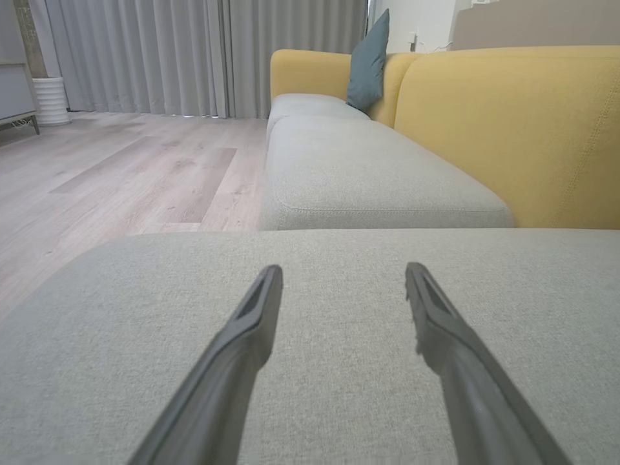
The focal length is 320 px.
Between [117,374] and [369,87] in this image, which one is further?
[369,87]

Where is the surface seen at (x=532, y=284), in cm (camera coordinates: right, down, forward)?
(24.5, 5.7, 32.1)

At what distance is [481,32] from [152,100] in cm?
323.8

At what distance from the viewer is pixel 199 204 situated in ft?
4.758

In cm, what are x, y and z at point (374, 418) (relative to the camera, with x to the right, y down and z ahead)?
(4.3, 12.3, 19.9)

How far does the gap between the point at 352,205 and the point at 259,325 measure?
1.844 ft

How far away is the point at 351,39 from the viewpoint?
335.2cm

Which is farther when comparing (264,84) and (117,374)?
(264,84)

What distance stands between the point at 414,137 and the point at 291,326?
1239 mm

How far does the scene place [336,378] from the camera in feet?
0.740

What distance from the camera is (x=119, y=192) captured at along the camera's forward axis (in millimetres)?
1534

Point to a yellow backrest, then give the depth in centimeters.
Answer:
(549, 129), 62.5 centimeters

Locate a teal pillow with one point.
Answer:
(369,61)

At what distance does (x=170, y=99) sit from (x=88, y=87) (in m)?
0.794

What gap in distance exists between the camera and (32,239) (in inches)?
44.95

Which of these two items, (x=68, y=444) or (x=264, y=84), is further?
(x=264, y=84)

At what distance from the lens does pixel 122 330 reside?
275 millimetres

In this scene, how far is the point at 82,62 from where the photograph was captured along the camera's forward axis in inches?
129.72

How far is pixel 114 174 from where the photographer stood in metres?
1.774
